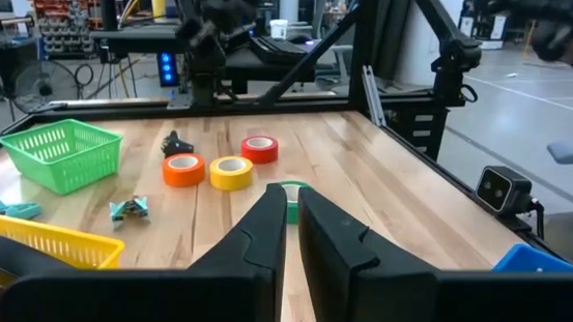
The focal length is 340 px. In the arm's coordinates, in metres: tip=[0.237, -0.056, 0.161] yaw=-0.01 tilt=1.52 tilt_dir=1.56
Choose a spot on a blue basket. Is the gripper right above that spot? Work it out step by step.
Blue basket: at (525, 259)
Where the gripper would land: below the image
Offset right in the image ≈ 0.196 m
Offset up in the image ≈ 0.111 m
Image right, in the arm's axes = (cos(yaw), sin(yaw)) = (cos(-0.01), sin(-0.01)) = (1.000, -0.010)
Image up, in the arm's axes = (-sin(yaw), cos(yaw)) = (0.010, 1.000)
Move = offset right × image right + offset up × image up = 0.196 × (1.000, -0.010) + 0.111 × (0.010, 1.000) = (0.197, 0.109) m
Goal = tip + move = (0.237, -0.056) + (0.197, 0.109) = (0.434, 0.053) m
Length of the move = √(0.197² + 0.109²) = 0.225 m
Lined up (within 0.02 m)? 0.225 ≥ 0.02, so no
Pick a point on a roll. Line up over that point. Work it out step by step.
Roll: at (231, 176)
Where the gripper would land: below the image
Offset right in the image ≈ -0.052 m
Offset up in the image ≈ 0.312 m
Image right, in the arm's axes = (cos(yaw), sin(yaw)) = (cos(-0.01), sin(-0.01)) = (1.000, -0.010)
Image up, in the arm's axes = (-sin(yaw), cos(yaw)) = (0.010, 1.000)
Move = offset right × image right + offset up × image up = -0.052 × (1.000, -0.010) + 0.312 × (0.010, 1.000) = (-0.049, 0.313) m
Goal = tip + move = (0.237, -0.056) + (-0.049, 0.313) = (0.188, 0.257) m
Length of the move = √((-0.049)² + 0.313²) = 0.317 m
Lined up to begin with (within 0.02 m)? 0.317 ≥ 0.02, so no
